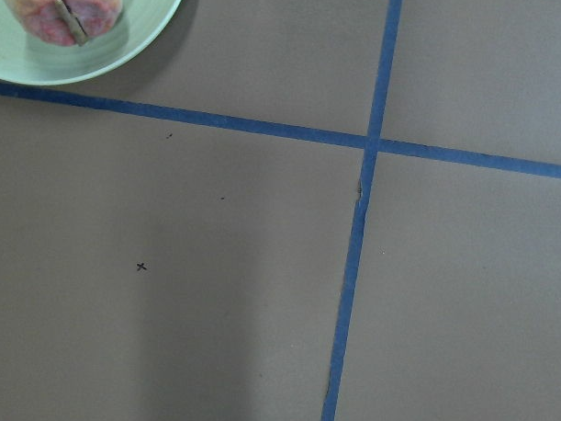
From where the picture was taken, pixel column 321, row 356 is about 342 mm away.
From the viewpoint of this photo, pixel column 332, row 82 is 336 mm away.
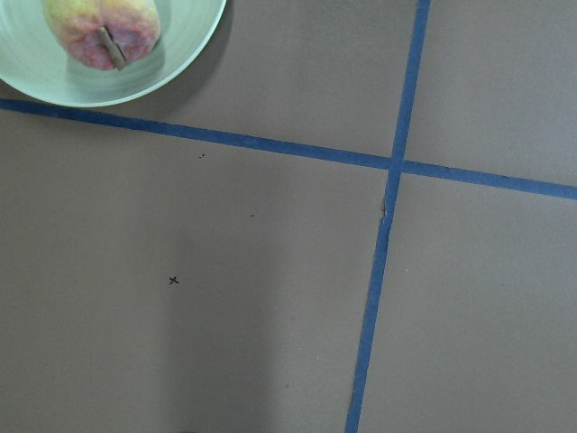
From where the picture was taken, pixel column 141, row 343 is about 354 mm away.
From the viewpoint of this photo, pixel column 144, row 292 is 353 mm away.
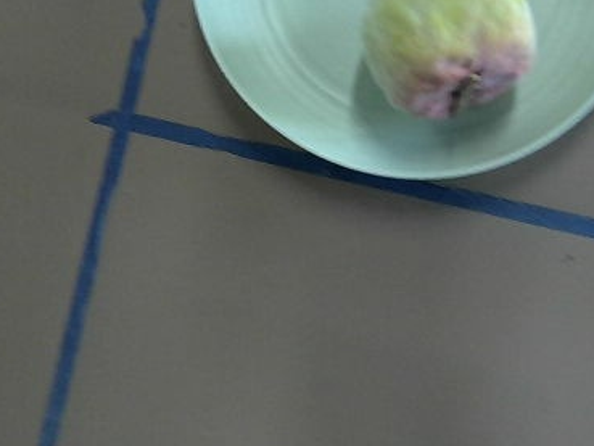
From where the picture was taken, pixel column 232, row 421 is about 404 mm away.
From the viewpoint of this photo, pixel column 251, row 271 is 402 mm away.
